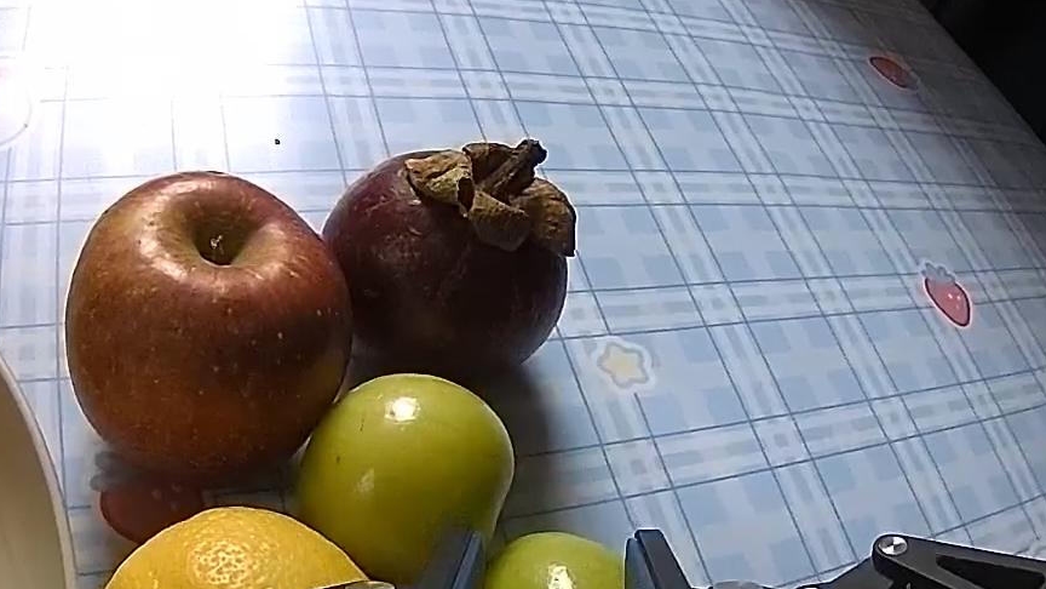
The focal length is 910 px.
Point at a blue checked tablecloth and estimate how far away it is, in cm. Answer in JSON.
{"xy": [751, 193], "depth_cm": 33.4}
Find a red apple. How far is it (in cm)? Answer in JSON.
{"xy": [206, 320], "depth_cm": 15.9}
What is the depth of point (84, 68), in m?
0.254
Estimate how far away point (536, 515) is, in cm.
22.5
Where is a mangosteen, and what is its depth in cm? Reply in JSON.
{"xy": [454, 259], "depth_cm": 19.8}
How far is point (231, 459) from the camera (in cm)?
17.0
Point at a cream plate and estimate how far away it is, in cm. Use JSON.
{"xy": [0, 435], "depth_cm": 16.2}
